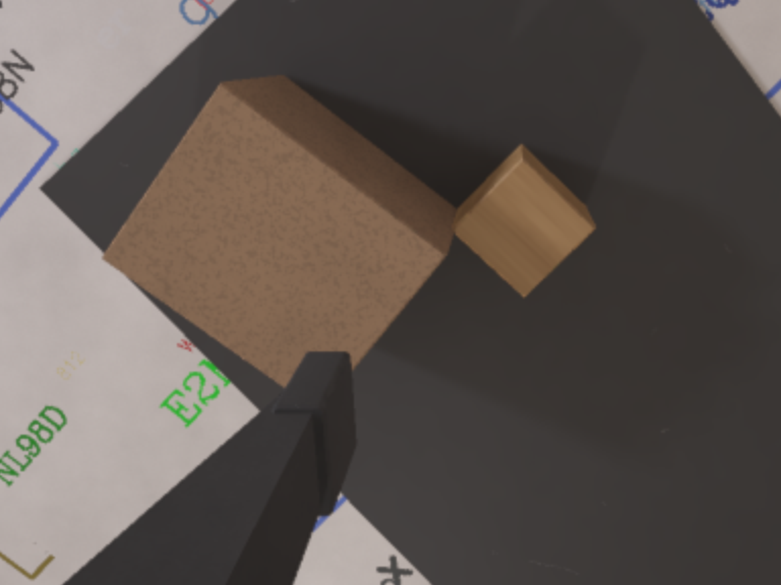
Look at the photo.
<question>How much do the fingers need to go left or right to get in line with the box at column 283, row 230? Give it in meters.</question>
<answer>0.091 meters left</answer>
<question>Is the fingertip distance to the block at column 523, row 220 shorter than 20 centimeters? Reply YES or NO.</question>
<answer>YES</answer>
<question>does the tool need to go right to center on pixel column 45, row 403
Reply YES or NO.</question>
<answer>NO</answer>
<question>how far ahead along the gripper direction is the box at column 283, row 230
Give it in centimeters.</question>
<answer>11.8 centimeters</answer>
